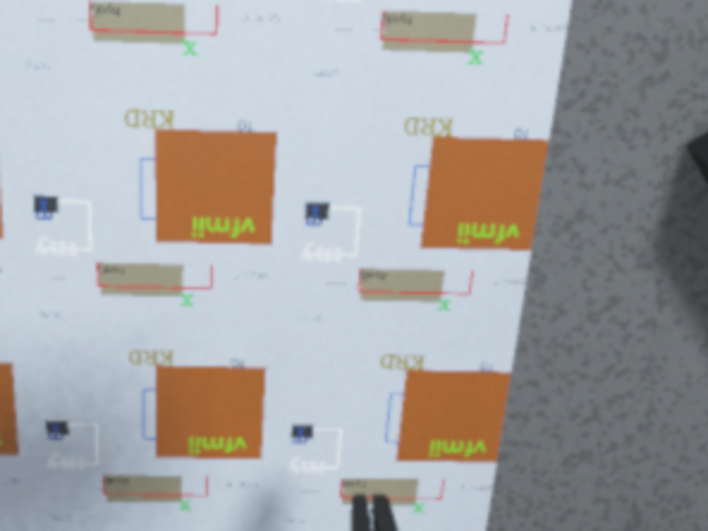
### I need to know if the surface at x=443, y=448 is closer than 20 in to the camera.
yep

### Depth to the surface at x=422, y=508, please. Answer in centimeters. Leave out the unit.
23.3

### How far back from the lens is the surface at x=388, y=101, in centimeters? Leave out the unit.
18.5

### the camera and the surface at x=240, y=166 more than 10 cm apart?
yep

